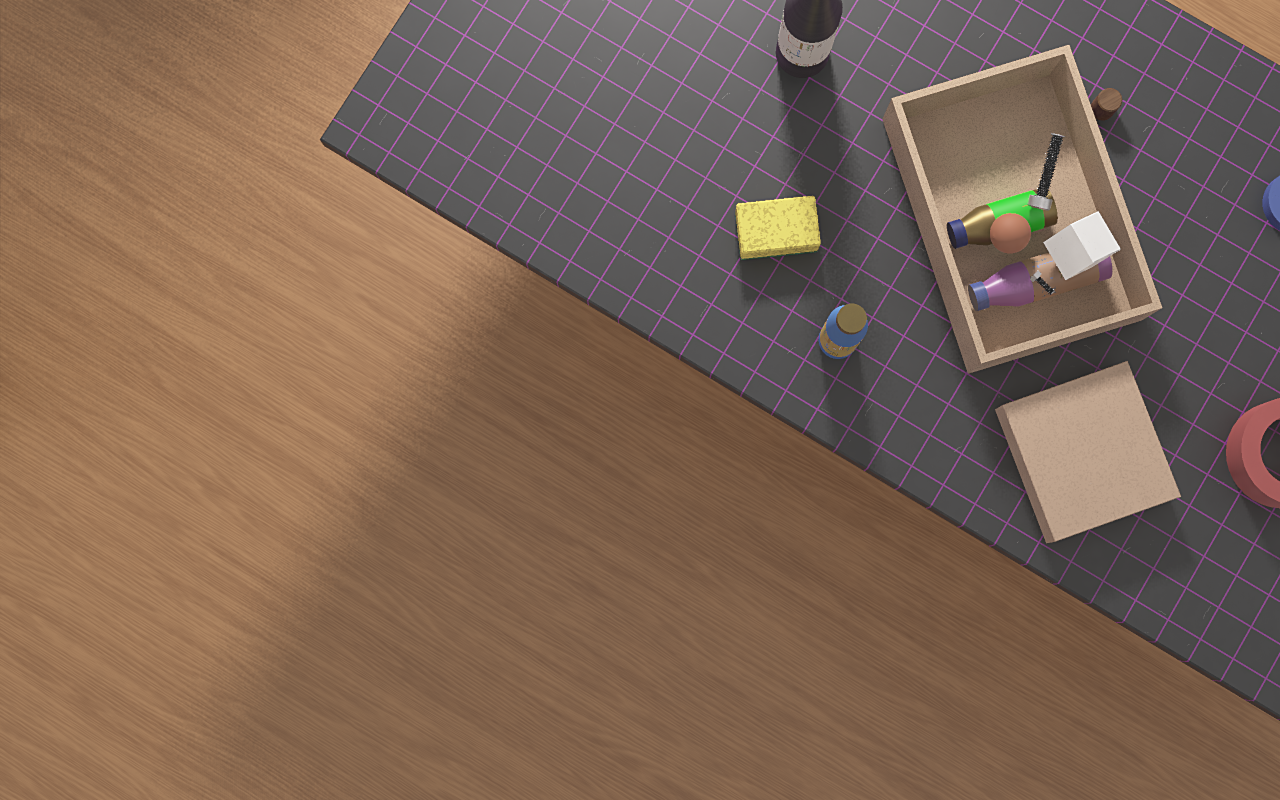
[INFO] depth to point [166, 551] (feet): 7.9
[INFO] sensor-to-cylinder @ [1106, 103] distance (feet): 6.0
[INFO] closest between the bottle @ [843, 331] and point [265, 55]: bottle @ [843, 331]
[INFO] 3D distance between the cylinder @ [1106, 103] and the bottle @ [843, 331] (feet): 1.4
